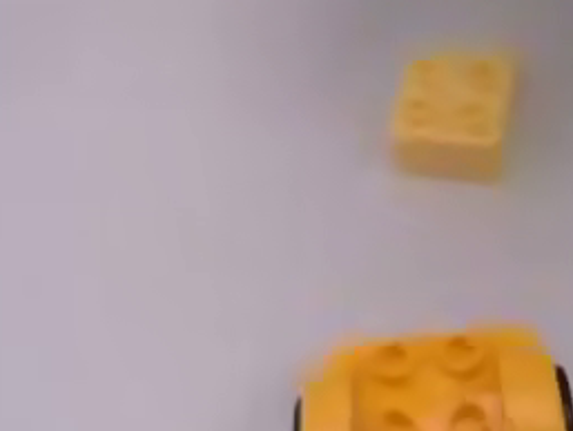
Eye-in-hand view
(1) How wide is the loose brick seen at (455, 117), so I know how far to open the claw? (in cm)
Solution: 3.4 cm
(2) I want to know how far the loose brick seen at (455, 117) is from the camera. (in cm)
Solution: 24.7 cm
